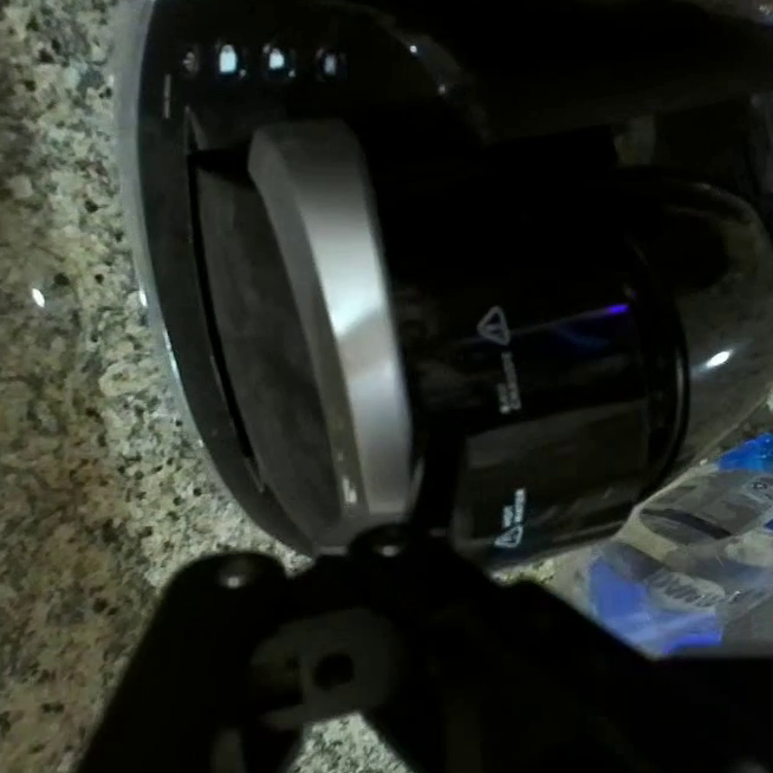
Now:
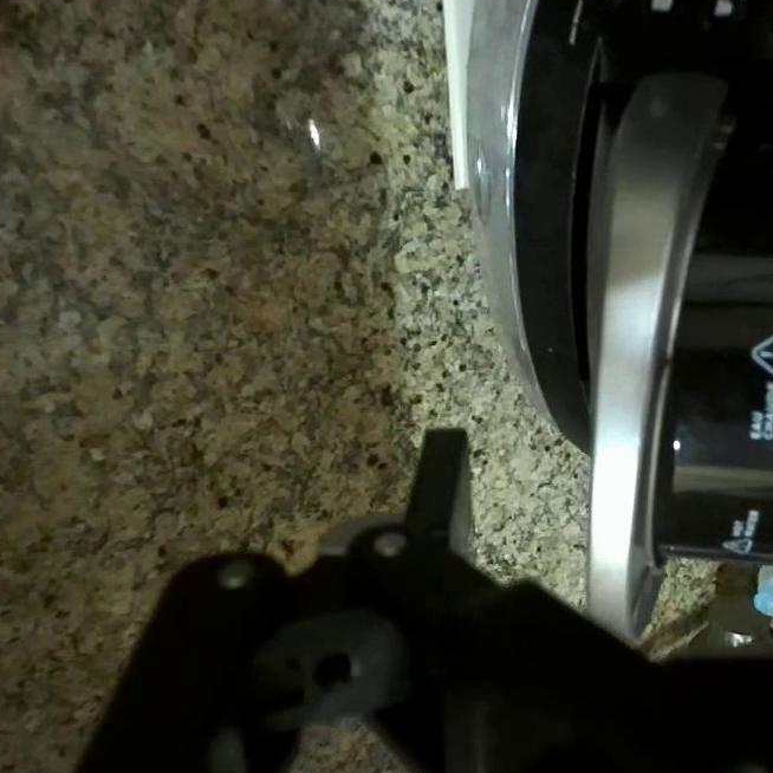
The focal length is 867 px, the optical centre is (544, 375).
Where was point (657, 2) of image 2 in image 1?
[224, 65]
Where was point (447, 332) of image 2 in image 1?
[173, 455]
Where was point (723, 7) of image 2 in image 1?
[276, 61]
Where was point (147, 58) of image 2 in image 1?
out of view
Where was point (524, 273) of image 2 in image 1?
[176, 356]
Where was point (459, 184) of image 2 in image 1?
hidden
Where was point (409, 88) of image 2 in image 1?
[92, 207]
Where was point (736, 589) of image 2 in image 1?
hidden
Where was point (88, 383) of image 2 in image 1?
out of view
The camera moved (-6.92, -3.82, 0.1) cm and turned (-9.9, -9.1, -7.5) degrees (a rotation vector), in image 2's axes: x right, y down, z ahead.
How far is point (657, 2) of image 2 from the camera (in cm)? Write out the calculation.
In image 1: (224, 65)
Lens distortion: small
Corrected for the turn = (224, 65) rotated by (9.9, 9.1, 7.5) degrees = (407, -132)
Parallax in x = 407 - 657 = -250 px
Pixels from centre = 407 - 544 = -137 px
Depth = (focal length * move right - pixels from centre * move ahead) / parallax = (867 * (-6.92) - (-137) * 0.1) / (-250) = (-5999.64 - (-13.7)) / (-250) = -5985.94 / (-250) = 23.9 cm
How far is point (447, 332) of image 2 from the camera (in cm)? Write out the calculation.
In image 1: (173, 455)
Lens distortion: small
Corrected for the turn = (173, 455) rotated by (9.9, 9.1, 7.5) degrees = (328, 267)
Parallax in x = 328 - 447 = -119 px
Pixels from centre = 328 - 544 = -216 px
Depth = (focal length * move right - pixels from centre * move ahead) / parallax = (867 * (-6.92) - (-216) * 0.1) / (-119) = (-5999.64 - (-21.6)) / (-119) = -5978.04 / (-119) = 50.2 cm
